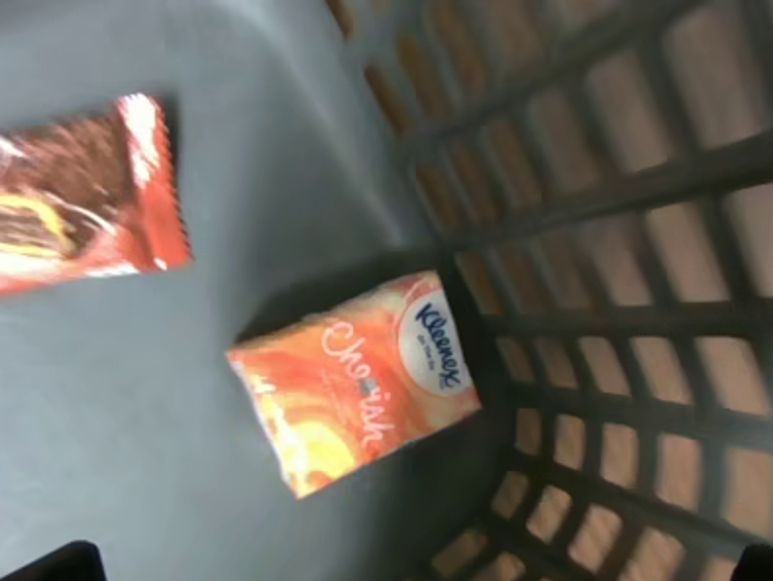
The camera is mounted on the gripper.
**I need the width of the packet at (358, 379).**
7.2 centimeters

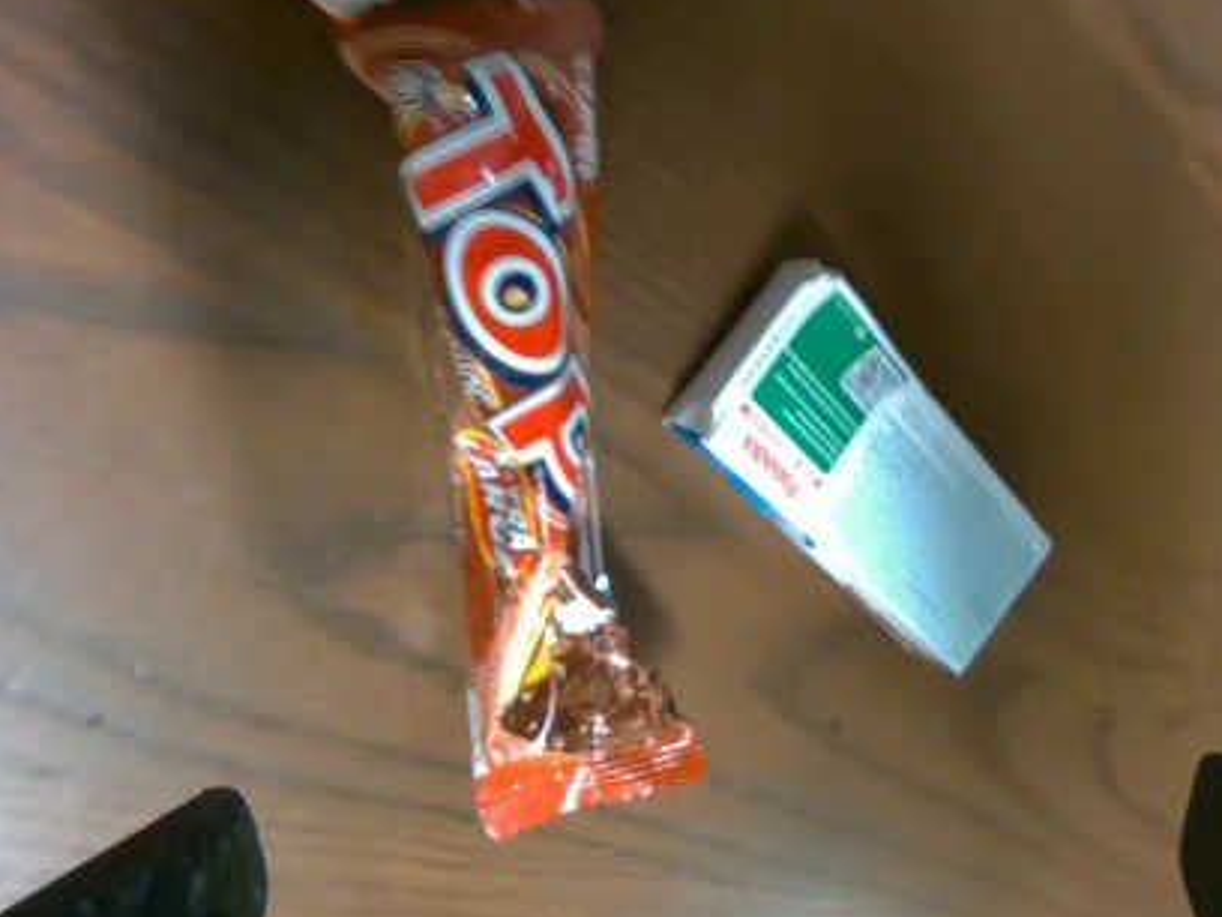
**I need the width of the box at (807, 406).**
5.1 centimeters

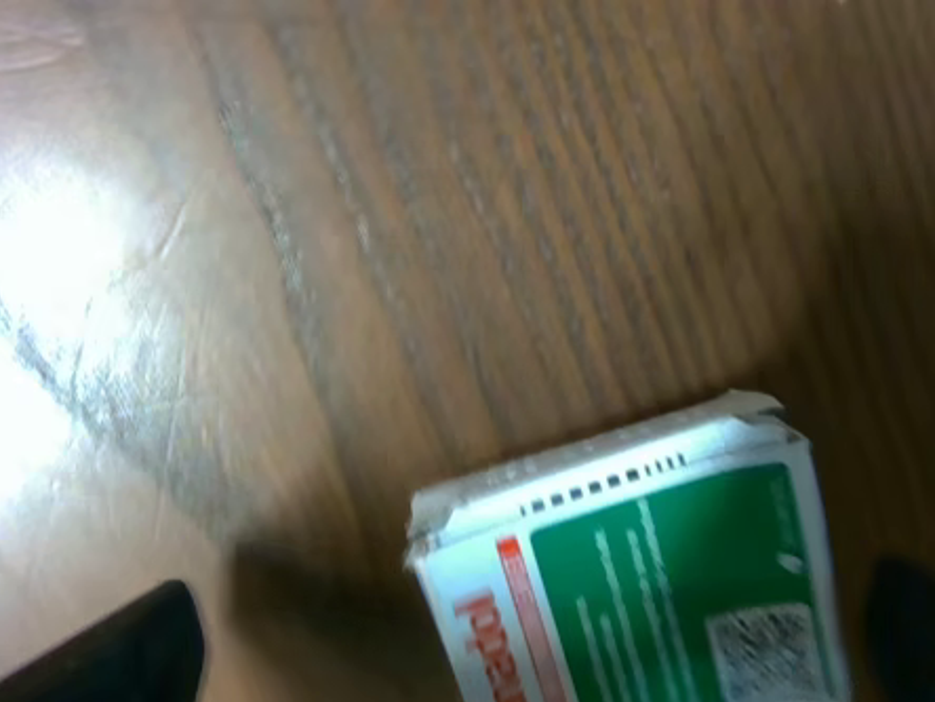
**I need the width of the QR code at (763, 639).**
1.4 centimeters

